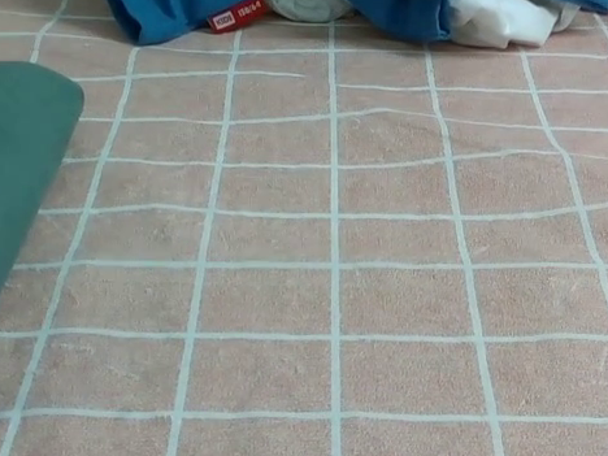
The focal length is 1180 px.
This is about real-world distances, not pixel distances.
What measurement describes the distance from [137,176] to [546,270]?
0.555 feet

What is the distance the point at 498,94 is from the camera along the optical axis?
1.795 feet

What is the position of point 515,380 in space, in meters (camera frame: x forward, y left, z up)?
(0.370, -0.067, -0.048)

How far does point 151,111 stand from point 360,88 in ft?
0.321

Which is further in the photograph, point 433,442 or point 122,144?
point 122,144

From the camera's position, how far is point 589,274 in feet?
1.383

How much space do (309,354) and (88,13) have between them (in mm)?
310

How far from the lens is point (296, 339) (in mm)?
388

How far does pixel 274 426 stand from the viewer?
352 millimetres

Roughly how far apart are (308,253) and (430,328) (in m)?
0.060

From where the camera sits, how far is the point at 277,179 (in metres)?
0.478

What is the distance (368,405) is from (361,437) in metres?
0.014

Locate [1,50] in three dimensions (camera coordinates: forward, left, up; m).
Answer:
(0.584, 0.148, 0.087)

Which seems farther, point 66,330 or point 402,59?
point 402,59

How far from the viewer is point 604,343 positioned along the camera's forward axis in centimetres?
38.6

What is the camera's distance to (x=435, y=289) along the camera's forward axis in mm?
413

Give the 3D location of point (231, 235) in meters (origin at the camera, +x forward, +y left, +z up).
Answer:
(0.441, 0.027, -0.003)

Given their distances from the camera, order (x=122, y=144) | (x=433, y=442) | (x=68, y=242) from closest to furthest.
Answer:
(x=433, y=442) → (x=68, y=242) → (x=122, y=144)

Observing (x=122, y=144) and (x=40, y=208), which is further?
(x=122, y=144)

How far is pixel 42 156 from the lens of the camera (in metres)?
0.439

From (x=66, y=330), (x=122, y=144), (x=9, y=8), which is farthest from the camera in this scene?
(x=9, y=8)

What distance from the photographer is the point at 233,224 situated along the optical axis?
1.471ft

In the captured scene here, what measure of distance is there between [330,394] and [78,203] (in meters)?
0.150
